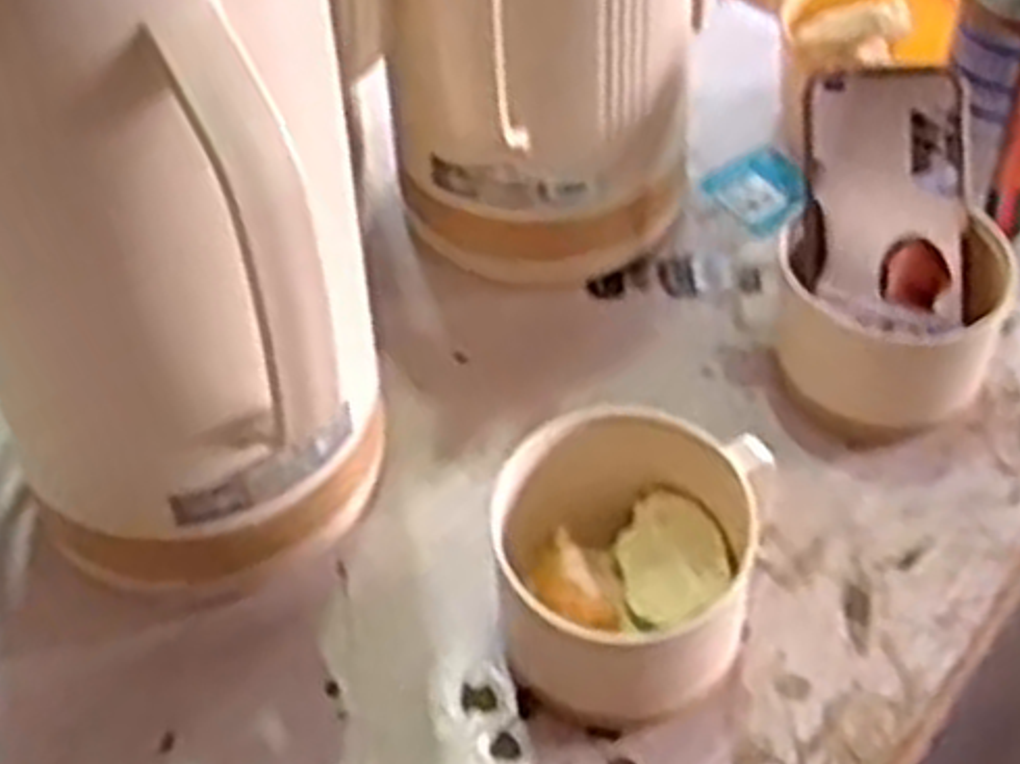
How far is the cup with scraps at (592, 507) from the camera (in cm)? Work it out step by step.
Edges: (626, 406), (626, 730)
True size ~ 13.7 cm
Size in the image = 730 - 406 = 324 px
Focal length ~ 1500 px
Depth = focal length * true size / size in the image = 1500 * 13.7 / 324 = 63.4 cm
